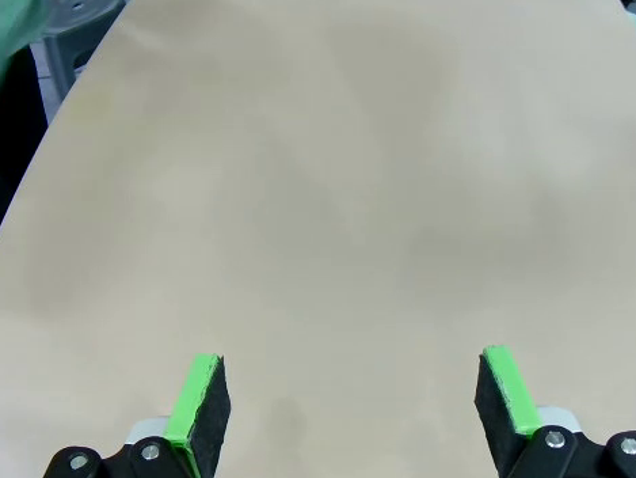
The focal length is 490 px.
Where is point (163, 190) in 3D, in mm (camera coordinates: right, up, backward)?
(-109, 34, -336)

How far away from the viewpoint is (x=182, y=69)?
39.9 cm

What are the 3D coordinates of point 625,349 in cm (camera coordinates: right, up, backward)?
(20.9, -7.7, -28.5)

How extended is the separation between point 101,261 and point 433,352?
8.67 inches

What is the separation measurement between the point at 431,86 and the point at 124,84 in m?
0.266

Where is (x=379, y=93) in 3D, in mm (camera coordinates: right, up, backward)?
(49, 120, -392)

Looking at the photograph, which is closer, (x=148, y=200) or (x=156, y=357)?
(x=156, y=357)

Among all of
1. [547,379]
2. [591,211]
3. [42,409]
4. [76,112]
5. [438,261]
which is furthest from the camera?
[76,112]

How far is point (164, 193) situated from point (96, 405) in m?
0.151

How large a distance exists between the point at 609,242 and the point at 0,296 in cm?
44.3

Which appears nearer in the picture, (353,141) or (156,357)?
(156,357)

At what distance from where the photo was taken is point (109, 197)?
0.331m

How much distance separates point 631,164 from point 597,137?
40 millimetres

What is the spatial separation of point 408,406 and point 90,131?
312 mm

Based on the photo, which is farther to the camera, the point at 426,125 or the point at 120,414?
the point at 426,125

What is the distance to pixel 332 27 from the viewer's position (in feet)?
1.428

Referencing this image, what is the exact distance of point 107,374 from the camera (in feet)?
0.882

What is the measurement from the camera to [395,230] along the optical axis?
1.069ft

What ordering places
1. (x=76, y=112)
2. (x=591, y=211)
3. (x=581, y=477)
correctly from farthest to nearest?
(x=76, y=112), (x=591, y=211), (x=581, y=477)

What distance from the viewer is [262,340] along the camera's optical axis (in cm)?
28.5

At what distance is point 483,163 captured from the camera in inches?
14.15

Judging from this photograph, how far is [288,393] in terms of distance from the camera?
10.60 inches

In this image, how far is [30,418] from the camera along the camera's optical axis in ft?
0.821
